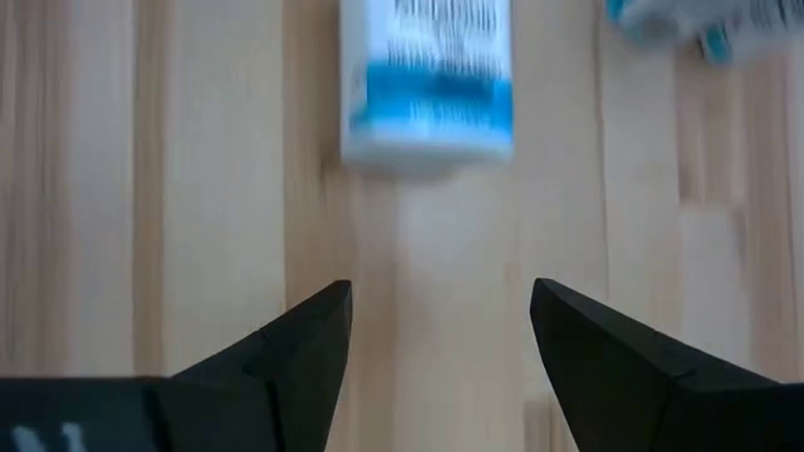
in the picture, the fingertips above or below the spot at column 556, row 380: Above.
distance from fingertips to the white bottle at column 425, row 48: 2.7 inches.
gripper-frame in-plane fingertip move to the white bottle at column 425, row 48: 0.2 inches left, then 2.5 inches up.
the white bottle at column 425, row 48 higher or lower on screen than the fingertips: Higher.
